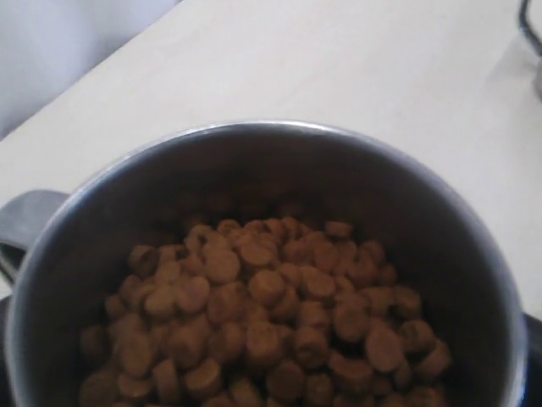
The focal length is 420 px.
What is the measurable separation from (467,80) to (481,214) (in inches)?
4.32

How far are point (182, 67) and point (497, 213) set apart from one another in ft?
0.820

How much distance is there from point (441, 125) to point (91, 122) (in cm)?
24.9

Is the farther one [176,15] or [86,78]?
[176,15]

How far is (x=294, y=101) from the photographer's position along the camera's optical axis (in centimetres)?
30.3

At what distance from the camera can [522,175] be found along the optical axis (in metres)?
0.244

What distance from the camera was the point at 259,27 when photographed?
1.181 ft

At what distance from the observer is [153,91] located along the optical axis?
32.7 centimetres

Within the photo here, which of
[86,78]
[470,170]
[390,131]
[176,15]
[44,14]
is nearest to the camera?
[470,170]

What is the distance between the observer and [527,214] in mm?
230

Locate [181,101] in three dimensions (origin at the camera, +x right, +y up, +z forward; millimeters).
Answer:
(-66, 63, 317)

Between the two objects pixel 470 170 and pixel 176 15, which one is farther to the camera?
pixel 176 15

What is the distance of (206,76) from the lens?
0.330 meters

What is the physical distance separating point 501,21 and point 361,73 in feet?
0.398

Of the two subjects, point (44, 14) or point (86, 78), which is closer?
point (44, 14)

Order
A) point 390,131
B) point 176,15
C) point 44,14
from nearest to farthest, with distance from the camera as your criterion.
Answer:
point 390,131
point 44,14
point 176,15

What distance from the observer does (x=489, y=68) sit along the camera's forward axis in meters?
0.299

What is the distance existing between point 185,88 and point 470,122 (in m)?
0.205

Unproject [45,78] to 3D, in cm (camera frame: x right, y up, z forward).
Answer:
(-17.6, 8.3, 33.0)

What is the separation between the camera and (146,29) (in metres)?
0.377

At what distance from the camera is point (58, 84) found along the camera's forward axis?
0.342 m

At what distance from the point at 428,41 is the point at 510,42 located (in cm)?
5.7

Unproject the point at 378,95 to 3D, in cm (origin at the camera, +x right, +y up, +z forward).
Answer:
(7.8, 6.3, 29.6)
